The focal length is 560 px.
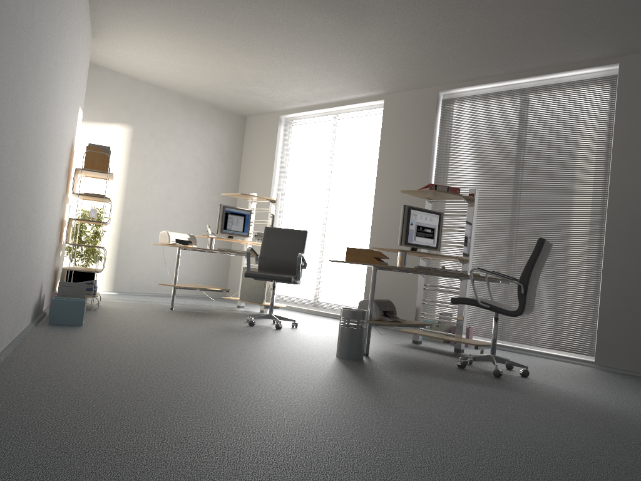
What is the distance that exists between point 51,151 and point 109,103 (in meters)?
3.74

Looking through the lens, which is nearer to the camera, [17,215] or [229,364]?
[17,215]

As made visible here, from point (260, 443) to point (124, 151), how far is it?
6.42 metres

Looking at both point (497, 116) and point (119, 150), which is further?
point (119, 150)

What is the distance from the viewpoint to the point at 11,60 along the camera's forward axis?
2.35m

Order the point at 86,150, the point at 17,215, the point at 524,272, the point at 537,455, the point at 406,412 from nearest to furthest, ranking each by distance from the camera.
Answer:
the point at 537,455
the point at 406,412
the point at 17,215
the point at 524,272
the point at 86,150

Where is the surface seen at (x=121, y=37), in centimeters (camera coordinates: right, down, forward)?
(-224, -228, 626)

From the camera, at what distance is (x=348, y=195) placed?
7746 mm

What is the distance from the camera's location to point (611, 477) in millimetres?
2067

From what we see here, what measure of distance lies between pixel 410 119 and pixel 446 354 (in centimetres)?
320

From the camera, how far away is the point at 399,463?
1.97 metres

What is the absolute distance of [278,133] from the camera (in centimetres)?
862

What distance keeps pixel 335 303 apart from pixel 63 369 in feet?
16.7

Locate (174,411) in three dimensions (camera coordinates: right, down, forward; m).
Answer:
(-0.61, 0.71, 2.32)

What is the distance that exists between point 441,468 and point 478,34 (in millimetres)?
4373

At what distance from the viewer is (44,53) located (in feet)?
10.4

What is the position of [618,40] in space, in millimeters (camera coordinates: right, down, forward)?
(2703, -1813, 5031)

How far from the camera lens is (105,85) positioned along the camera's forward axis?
738 cm

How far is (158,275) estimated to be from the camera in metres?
8.10

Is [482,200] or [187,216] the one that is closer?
[482,200]

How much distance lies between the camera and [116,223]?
24.9 feet

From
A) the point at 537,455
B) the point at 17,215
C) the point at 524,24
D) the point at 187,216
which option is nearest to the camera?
the point at 537,455

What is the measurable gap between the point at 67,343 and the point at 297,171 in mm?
5355
